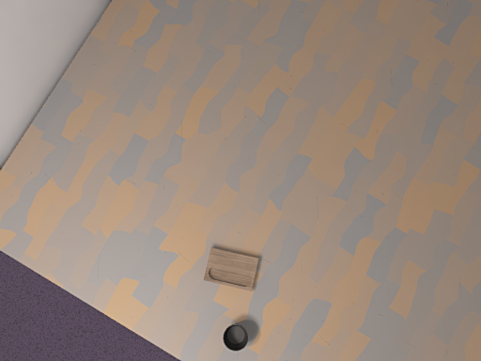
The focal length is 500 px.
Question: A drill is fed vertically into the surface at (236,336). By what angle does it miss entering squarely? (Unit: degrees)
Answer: 0 degrees.

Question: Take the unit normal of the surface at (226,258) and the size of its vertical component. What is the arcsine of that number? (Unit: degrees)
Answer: 90 degrees.

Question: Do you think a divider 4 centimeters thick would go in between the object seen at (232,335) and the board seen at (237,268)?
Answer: Yes.

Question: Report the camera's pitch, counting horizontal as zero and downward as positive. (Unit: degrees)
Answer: 82 degrees.

